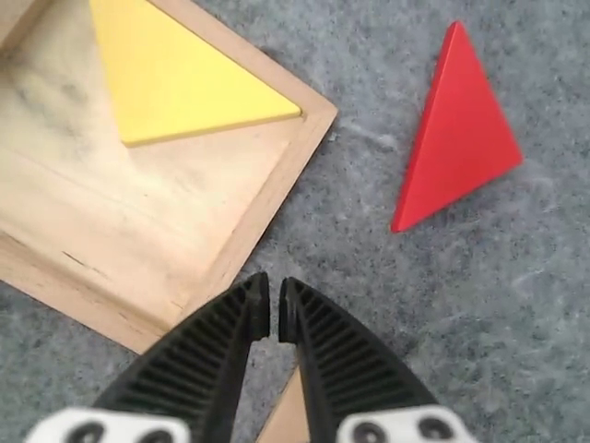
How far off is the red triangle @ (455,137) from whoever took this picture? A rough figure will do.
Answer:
Around 18 centimeters.
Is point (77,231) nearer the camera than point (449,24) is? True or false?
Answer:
True.
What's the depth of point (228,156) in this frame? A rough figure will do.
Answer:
Around 17 centimeters.
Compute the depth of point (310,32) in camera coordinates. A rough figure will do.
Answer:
Around 18 centimeters.
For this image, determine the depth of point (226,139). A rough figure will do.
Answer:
Around 17 centimeters.
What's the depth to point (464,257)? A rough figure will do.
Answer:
Around 19 centimeters.
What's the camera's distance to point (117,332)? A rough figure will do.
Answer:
Around 16 centimeters.
